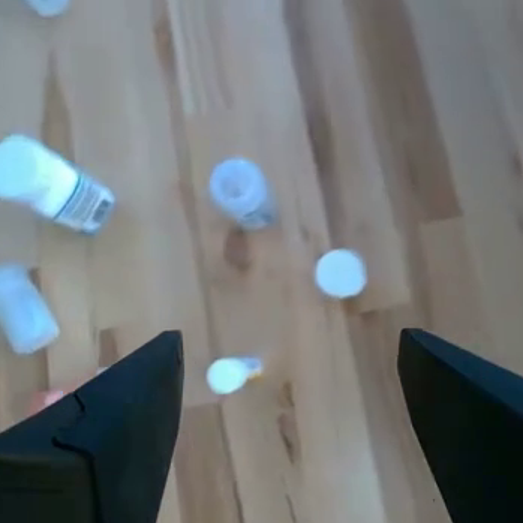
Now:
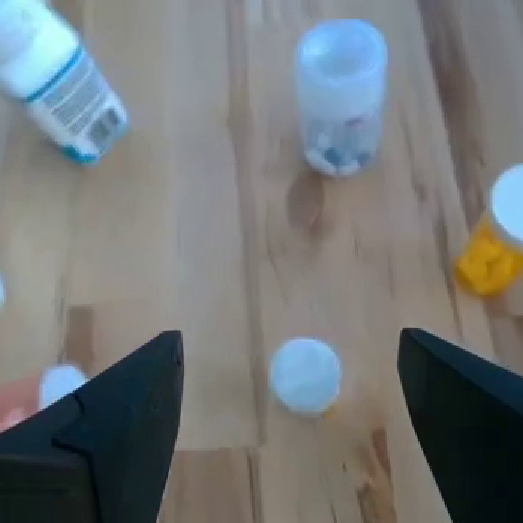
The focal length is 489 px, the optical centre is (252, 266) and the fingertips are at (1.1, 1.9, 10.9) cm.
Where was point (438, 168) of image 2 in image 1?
[315, 220]
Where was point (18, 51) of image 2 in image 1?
[45, 194]
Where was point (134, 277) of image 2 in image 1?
[135, 307]
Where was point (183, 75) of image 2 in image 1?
[146, 159]
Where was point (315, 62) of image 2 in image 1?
[219, 189]
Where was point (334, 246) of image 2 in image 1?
[255, 275]
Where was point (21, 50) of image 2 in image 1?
[46, 193]
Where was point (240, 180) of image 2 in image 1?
[192, 233]
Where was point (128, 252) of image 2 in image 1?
[129, 290]
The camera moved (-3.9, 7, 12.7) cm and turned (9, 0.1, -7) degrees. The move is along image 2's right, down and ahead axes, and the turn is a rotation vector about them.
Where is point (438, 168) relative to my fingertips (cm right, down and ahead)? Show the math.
Same point in image 1: (315, 220)
Lens distortion: small
Without the rotation = (315, 220) rotated by (-9, -0.1, 7) degrees = (314, 305)
Parallax in y = 305 - 168 = 137 px
Pixels from centre = 305 - 266 = 39 px
Depth = (focal length × move down - pixels from centre × move ahead) / parallax = (489 × 7 - 39 × 12.7) / 137 = (3423 - 495.3) / 137 = 2927.7 / 137 = 21.4 cm
Right of the camera = (x - centre x) × depth / focal length = (438 - 252) × 21.4 / 489 = 8.1 cm
Down from the camera = (y - centre y) × depth / focal length = (168 - 266) × 21.4 / 489 = -4.3 cm
Offset = (right, down, depth) - fingertips = (8.1, -4.3, 21.4) - (1.1, 1.9, 10.9) = (7.0, -6.2, 10.5) cm
Between the fingers? no
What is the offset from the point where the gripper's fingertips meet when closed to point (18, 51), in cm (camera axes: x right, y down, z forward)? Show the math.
Same point in image 1: (45, 194)
Lens distortion: small
Without the rotation = (45, 194) rotated by (-9, -0.1, 7) degrees = (53, 247)
Parallax in y = 247 - 51 = 196 px
Pixels from centre = 247 - 266 = -19 px
Depth = (focal length × move down - pixels from centre × move ahead) / parallax = (489 × 7 - (-19) × 12.7) / 196 = (3423 - (-241.3)) / 196 = 3664.3 / 196 = 18.7 cm
Right of the camera ≈ -9.1 cm
Down from the camera ≈ -8.3 cm
Offset = (right, down, depth) - fingertips = (-9.1, -8.3, 18.7) - (1.1, 1.9, 10.9) = (-10.2, -10.2, 7.8) cm
Between the fingers? no
